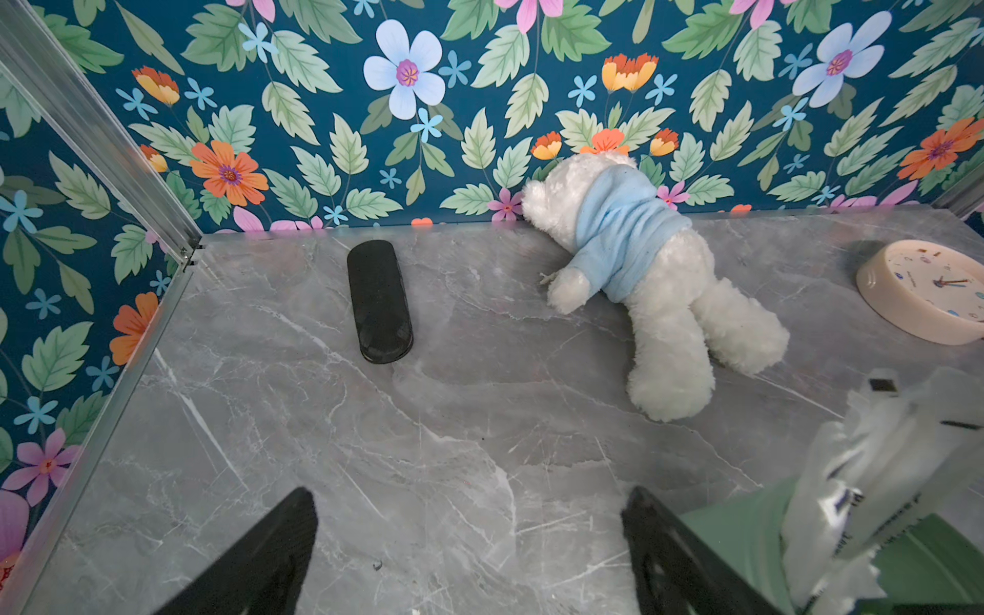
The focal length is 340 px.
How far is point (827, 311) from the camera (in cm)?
42.6
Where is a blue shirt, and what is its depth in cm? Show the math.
Location: (627, 221)
Opposite edges: (582, 271), (655, 188)
Span in the image = sqrt((655 - 582)^2 + (271 - 188)^2) = 111 px
Physical span: about 11.5 cm
Distance from the camera = focal length * physical span / span in the image = 340 * 11.5 / 111 = 35.2 cm
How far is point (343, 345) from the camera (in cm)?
39.5
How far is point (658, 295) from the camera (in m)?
0.339
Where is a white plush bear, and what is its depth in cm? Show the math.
Location: (692, 312)
Opposite edges: (548, 175), (711, 367)
Span in the image = sqrt((711 - 548)^2 + (367 - 175)^2) = 252 px
Physical span: about 25.7 cm
Distance from the camera = focal length * physical span / span in the image = 340 * 25.7 / 252 = 34.7 cm
